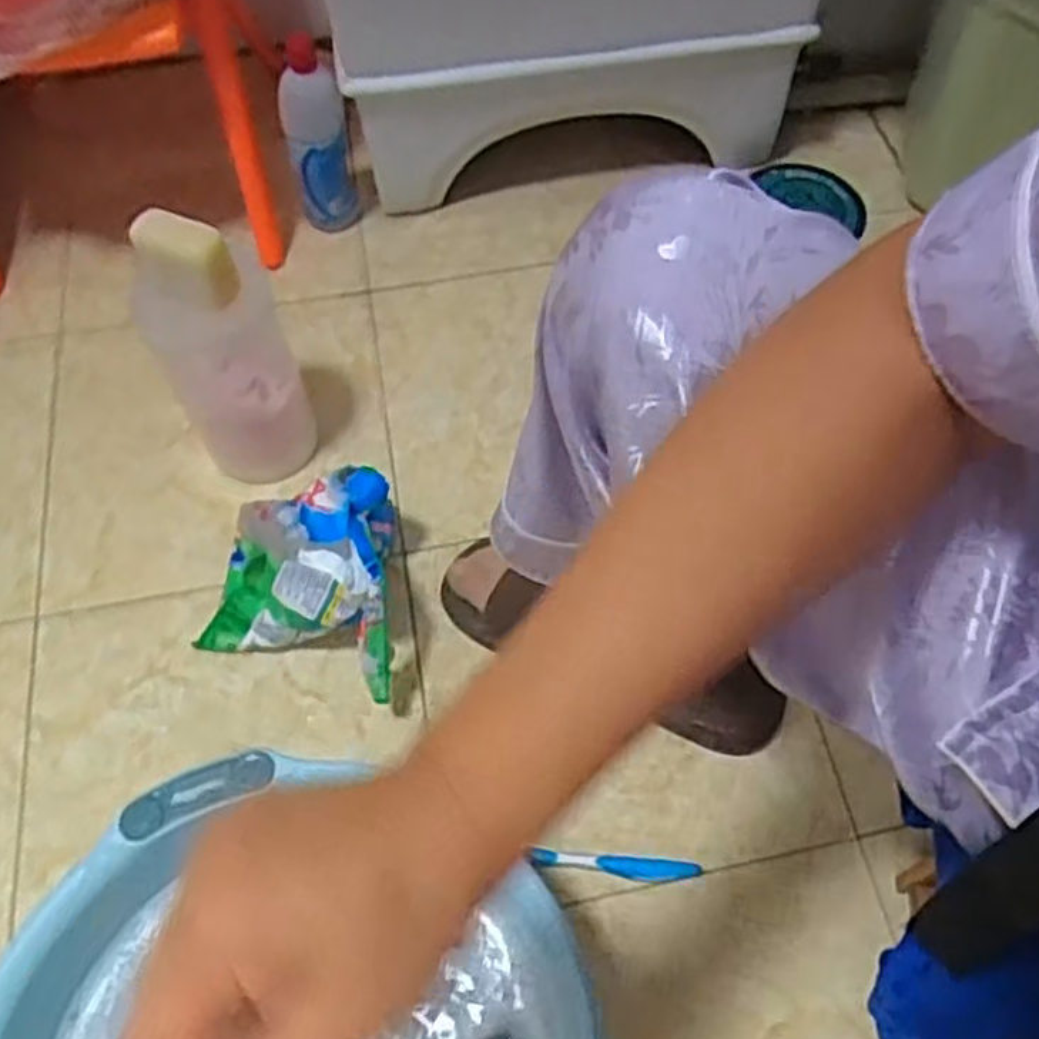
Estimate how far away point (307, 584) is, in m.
0.720
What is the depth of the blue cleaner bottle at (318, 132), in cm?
96.9
